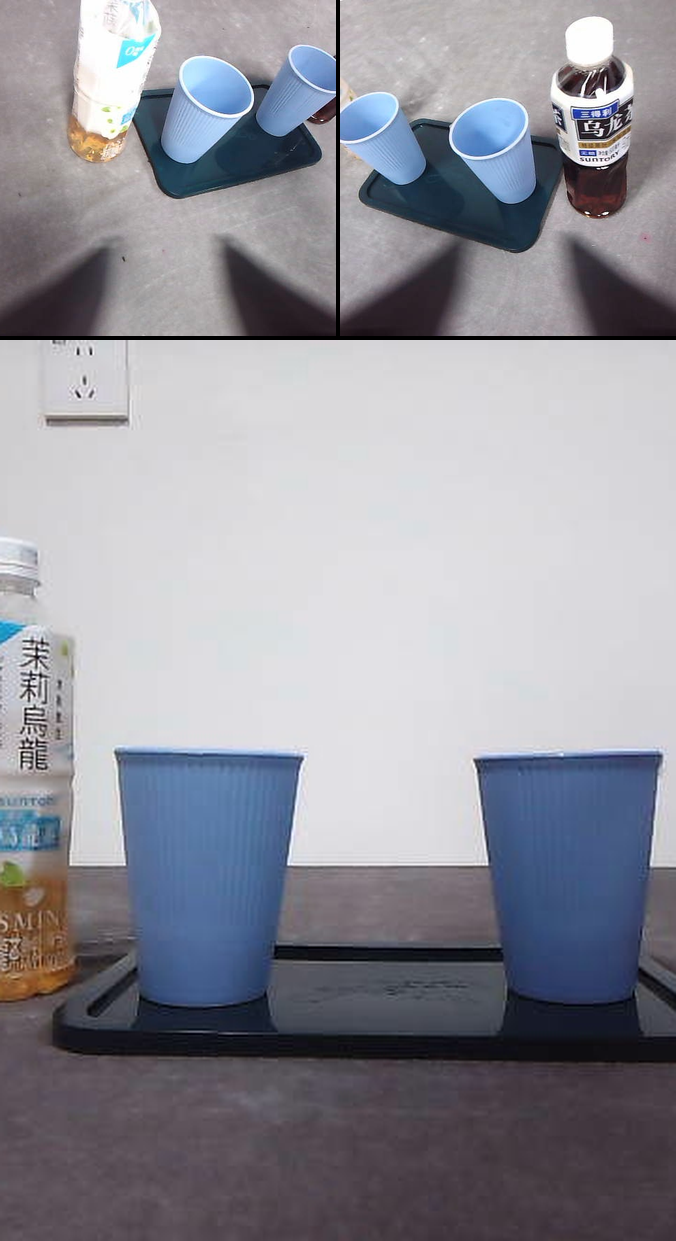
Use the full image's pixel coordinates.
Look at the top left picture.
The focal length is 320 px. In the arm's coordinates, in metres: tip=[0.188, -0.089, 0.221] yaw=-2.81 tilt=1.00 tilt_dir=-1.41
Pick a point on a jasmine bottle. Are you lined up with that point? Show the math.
Jasmine bottle: at (110, 77)
Going straight down, the gripper lands at: (111, 332)
Error right in the picture ~ -0.033 m
Error up in the picture ~ 0.163 m
Picture right, in the arm's axes = (cos(yaw), sin(yaw)) = (cos(-2.81), sin(-2.81)) = (-0.946, -0.326)
Picture up, in the arm's axes = (-sin(yaw), cos(yaw)) = (0.326, -0.946)
Move = error right * picture right + error up * picture up = -0.033 * (-0.946, -0.326) + 0.163 * (0.326, -0.946) = (0.084, -0.143) m
Target = tip + move = (0.188, -0.089) + (0.084, -0.143) = (0.272, -0.232) m
Distance to move = sqrt(0.084**2 + (-0.143)**2) = 0.166 m
Lined up (within 0.02 m)? 0.166 >= 0.02, so no
